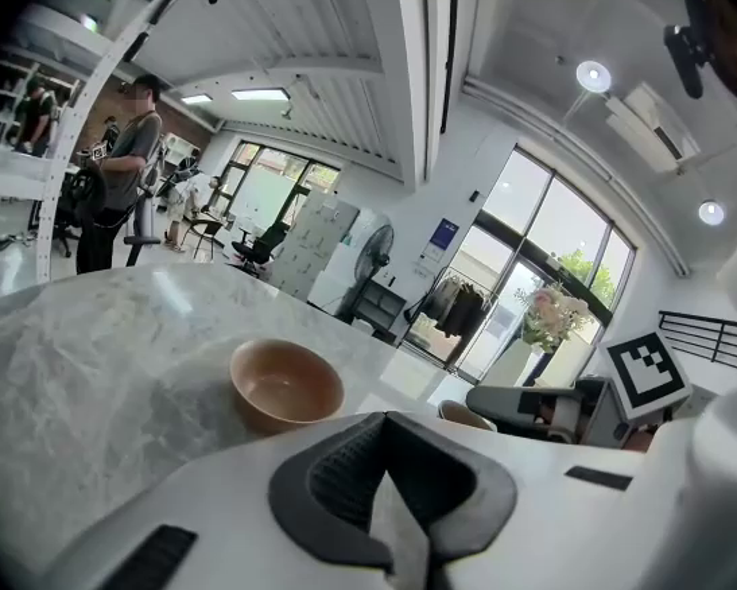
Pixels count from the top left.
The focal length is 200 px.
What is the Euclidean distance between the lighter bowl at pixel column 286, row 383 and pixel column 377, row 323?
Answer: 2.90 meters
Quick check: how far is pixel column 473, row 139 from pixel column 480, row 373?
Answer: 4.26 meters
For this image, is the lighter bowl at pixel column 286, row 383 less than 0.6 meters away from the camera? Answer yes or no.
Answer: yes
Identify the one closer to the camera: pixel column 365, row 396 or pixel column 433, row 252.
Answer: pixel column 365, row 396
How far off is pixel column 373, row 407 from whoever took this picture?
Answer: 0.28 meters
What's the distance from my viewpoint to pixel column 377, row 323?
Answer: 3.10 meters
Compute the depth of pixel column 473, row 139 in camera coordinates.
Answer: 2.92 meters
